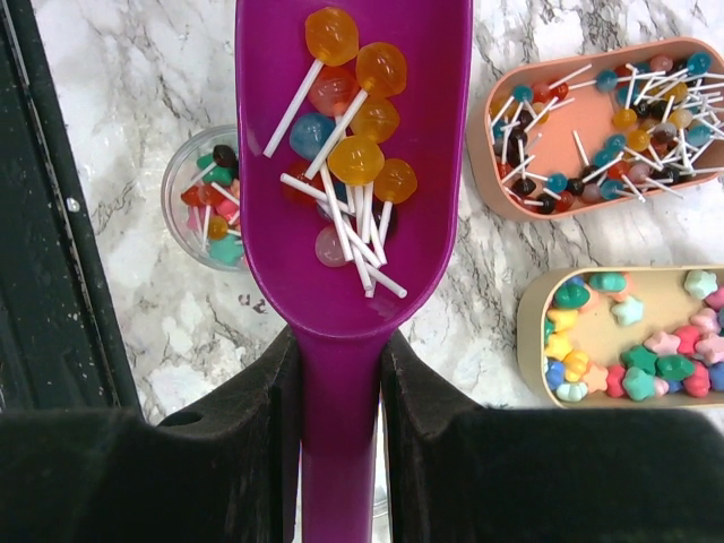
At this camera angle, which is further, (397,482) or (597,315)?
(597,315)

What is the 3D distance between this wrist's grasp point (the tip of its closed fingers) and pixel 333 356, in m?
0.031

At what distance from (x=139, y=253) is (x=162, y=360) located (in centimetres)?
7.3

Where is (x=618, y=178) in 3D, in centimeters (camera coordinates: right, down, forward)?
(18.2, -6.9, 31.6)

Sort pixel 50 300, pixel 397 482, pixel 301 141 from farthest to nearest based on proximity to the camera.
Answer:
pixel 50 300, pixel 301 141, pixel 397 482

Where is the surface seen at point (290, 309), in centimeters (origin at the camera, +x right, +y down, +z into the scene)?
(-2.0, 0.9, 12.1)

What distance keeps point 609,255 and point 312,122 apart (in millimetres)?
304

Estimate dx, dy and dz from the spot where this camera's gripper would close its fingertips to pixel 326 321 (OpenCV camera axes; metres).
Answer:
(-0.005, -0.007, -0.028)

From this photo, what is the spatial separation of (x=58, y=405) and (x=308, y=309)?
0.263m

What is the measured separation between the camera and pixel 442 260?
0.116 metres

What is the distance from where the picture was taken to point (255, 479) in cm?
6.7

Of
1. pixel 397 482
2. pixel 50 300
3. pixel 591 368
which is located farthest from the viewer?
pixel 591 368

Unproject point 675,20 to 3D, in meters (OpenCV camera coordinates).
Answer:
(0.248, -0.203, 0.350)

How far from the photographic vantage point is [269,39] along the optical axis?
11.4 cm

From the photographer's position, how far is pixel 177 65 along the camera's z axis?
0.296 m

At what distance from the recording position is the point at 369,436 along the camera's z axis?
4.99 inches

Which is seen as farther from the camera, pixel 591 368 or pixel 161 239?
pixel 591 368

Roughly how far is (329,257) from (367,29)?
0.065 m

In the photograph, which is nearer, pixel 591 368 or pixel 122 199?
pixel 122 199

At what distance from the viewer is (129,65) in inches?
11.48

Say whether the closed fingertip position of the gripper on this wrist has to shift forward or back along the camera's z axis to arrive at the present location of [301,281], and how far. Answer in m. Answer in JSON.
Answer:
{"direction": "back", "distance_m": 0.018}

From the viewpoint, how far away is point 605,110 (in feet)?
1.097

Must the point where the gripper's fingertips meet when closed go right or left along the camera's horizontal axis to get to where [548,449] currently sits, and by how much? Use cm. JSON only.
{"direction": "right", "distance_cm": 1.9}

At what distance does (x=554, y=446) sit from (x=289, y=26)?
0.119 metres

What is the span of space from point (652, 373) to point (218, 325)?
1.038 feet

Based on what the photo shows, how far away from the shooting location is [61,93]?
28.6 cm

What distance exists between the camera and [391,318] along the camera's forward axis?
0.387 ft
